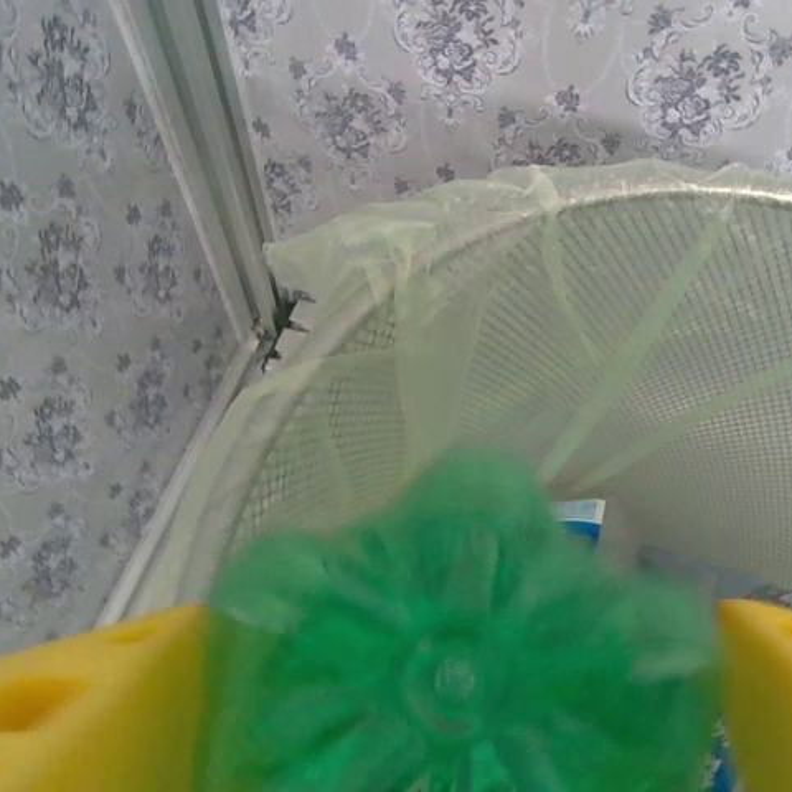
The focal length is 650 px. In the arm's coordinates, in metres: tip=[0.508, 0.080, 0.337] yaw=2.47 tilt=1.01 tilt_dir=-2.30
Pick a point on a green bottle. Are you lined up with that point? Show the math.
Green bottle: pixel (456, 660)
Going straight down, the gripper lands at: (459, 652)
Gap right in the image ≈ 0.000 m
Gap up in the image ≈ -0.001 m
Image right, in the arm's axes = (cos(yaw), sin(yaw)) = (cos(2.47), sin(2.47)) = (-0.783, 0.622)
Image up, in the arm's axes = (-sin(yaw), cos(yaw)) = (-0.622, -0.783)
Move = gap right × image right + gap up × image up = 0.000 × (-0.783, 0.622) + (-0.001) × (-0.622, -0.783) = (0.001, 0.001) m
New position = tip + move = (0.508, 0.080) + (0.001, 0.001) = (0.509, 0.081) m
Distance to move = √(0.001² + 0.001²) = 0.001 m
Lined up (within 0.02 m)? 0.001 < 0.02, so yes
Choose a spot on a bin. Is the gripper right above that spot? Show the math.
Bin: pixel (711, 380)
Going straight down, the gripper lands at: (459, 652)
Gap right in the image ≈ 0.109 m
Gap up in the image ≈ 0.122 m
Image right, in the arm's axes = (cos(yaw), sin(yaw)) = (cos(2.47), sin(2.47)) = (-0.783, 0.622)
Image up, in the arm's axes = (-sin(yaw), cos(yaw)) = (-0.622, -0.783)
Move = gap right × image right + gap up × image up = 0.109 × (-0.783, 0.622) + 0.122 × (-0.622, -0.783) = (-0.161, -0.028) m
New position = tip + move = (0.508, 0.080) + (-0.161, -0.028) = (0.347, 0.052) m
Distance to move = √((-0.161)² + (-0.028)²) = 0.163 m
Lined up (within 0.02 m)? 0.163 ≥ 0.02, so no
